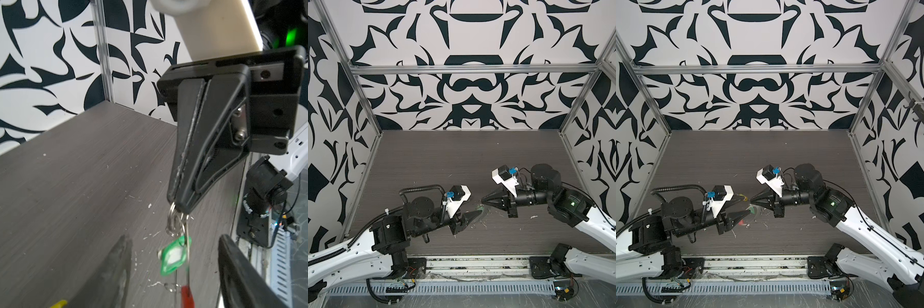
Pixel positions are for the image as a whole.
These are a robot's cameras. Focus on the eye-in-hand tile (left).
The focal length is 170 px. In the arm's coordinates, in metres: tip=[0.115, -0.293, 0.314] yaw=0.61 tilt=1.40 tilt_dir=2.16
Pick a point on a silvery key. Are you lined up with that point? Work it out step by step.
Silvery key: pixel (171, 222)
Spot straight below the gripper: (171, 248)
Gap right in the image ≈ 0.000 m
Gap up in the image ≈ 0.009 m
Image right, in the arm's axes = (cos(yaw), sin(yaw)) = (cos(0.61), sin(0.61)) = (0.820, 0.573)
Image up, in the arm's axes = (-sin(yaw), cos(yaw)) = (-0.573, 0.820)
Move = gap right × image right + gap up × image up = 0.000 × (0.820, 0.573) + 0.009 × (-0.573, 0.820) = (-0.005, 0.007) m
New position = tip + move = (0.115, -0.293) + (-0.005, 0.007) = (0.110, -0.286) m
Distance to move = √((-0.005)² + 0.007²) = 0.009 m
Lined up (within 0.02 m)? 0.009 < 0.02, so yes
